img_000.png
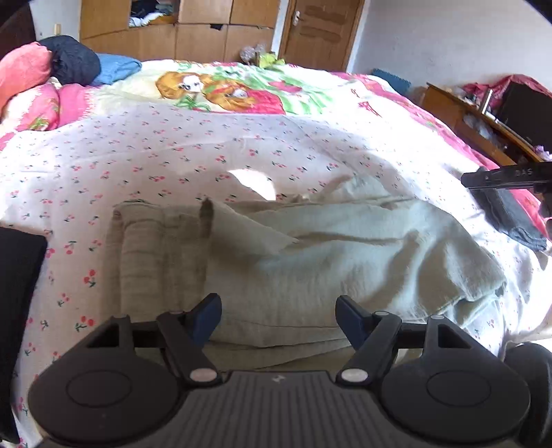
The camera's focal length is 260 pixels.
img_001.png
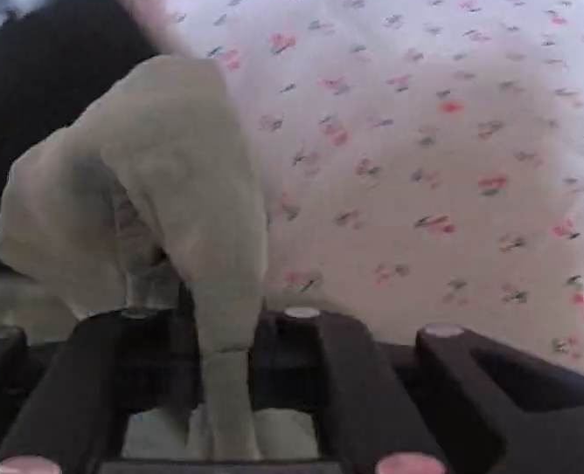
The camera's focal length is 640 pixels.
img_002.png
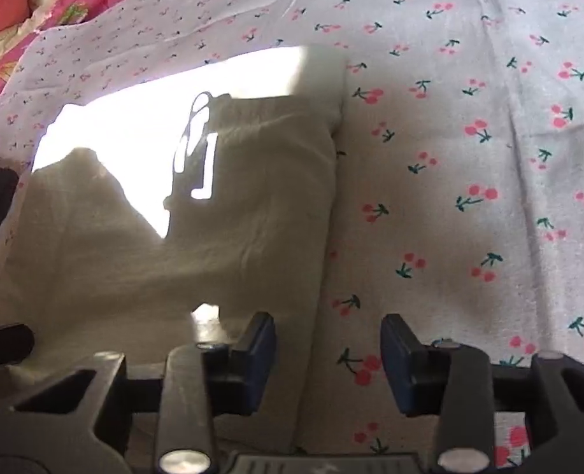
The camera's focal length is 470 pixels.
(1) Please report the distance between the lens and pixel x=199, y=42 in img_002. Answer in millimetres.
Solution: Approx. 381 millimetres.
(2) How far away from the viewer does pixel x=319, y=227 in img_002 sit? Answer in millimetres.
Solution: Approx. 203 millimetres.
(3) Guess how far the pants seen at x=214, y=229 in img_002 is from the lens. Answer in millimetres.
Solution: Approx. 216 millimetres.
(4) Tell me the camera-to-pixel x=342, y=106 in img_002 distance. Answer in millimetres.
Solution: Approx. 259 millimetres.
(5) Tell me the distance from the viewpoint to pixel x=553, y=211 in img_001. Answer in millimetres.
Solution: Approx. 312 millimetres.
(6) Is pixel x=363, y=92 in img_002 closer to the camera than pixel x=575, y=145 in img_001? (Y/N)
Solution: Y.
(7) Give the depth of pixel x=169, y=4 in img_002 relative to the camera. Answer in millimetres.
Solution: Approx. 510 millimetres.
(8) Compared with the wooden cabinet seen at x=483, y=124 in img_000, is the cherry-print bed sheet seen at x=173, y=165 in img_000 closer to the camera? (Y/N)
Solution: Y.
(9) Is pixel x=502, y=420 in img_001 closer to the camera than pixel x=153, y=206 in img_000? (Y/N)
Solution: Y.
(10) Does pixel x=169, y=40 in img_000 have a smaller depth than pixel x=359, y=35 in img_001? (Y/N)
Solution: N.
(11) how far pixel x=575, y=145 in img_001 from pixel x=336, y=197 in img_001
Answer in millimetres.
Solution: Approx. 150 millimetres.
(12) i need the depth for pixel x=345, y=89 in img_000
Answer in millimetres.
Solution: Approx. 773 millimetres.
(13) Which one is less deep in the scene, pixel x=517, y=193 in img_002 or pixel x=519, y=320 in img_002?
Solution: Pixel x=519, y=320 in img_002.
